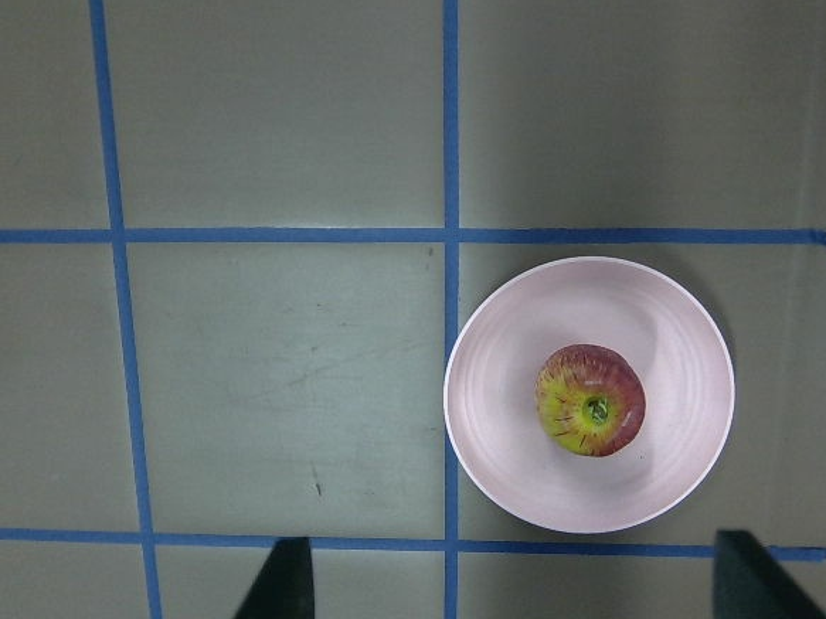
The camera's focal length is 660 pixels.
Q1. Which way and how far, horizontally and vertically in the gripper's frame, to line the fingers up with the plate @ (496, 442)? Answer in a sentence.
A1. Move the gripper 16 mm to the right and 70 mm down.

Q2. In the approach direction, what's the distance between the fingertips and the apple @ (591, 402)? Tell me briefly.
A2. 244 mm ahead.

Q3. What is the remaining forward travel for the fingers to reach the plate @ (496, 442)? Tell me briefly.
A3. Looks like 317 mm.

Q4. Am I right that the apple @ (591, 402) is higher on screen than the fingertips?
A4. Yes.

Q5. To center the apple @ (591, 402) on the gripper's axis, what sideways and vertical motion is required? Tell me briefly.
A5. Move 70 mm to the right and 23 mm down.

